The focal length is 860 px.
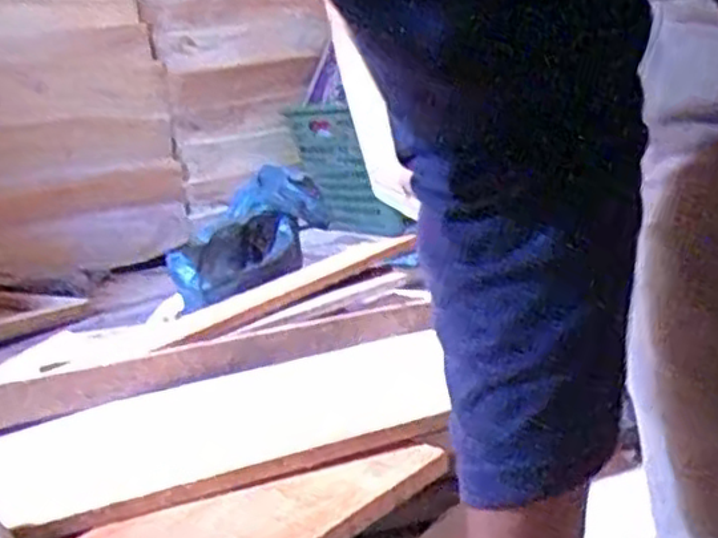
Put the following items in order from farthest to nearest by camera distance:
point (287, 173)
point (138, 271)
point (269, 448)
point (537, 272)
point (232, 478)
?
point (138, 271) > point (287, 173) > point (269, 448) > point (232, 478) > point (537, 272)

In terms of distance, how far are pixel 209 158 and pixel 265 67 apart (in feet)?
0.905

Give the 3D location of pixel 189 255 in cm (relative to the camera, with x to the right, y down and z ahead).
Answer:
(-20.9, -1.3, 108.8)

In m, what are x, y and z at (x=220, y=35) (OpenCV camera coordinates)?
(-0.284, -0.475, 1.878)

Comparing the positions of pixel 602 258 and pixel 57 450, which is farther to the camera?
pixel 57 450

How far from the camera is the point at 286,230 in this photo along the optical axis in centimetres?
116.3

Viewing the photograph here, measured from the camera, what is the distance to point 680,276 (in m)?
0.445

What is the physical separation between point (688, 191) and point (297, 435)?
445 millimetres

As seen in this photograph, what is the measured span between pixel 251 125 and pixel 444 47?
1.742m

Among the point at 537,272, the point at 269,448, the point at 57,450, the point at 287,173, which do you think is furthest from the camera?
the point at 287,173

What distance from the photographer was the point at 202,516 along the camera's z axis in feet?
1.625

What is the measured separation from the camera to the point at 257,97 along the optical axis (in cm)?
203.8

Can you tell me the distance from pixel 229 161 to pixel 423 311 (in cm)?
126.3

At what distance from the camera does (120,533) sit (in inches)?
18.99

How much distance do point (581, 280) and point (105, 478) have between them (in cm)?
44.1

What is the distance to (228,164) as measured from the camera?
78.14 inches

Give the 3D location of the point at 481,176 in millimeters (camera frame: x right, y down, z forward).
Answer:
(47, -35, 332)

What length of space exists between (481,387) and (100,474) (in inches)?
16.22

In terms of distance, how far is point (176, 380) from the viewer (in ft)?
2.225

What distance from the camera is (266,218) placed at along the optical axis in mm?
1154

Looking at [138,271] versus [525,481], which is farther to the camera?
[138,271]

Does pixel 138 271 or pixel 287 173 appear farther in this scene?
pixel 138 271

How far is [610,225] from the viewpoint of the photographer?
13.97 inches
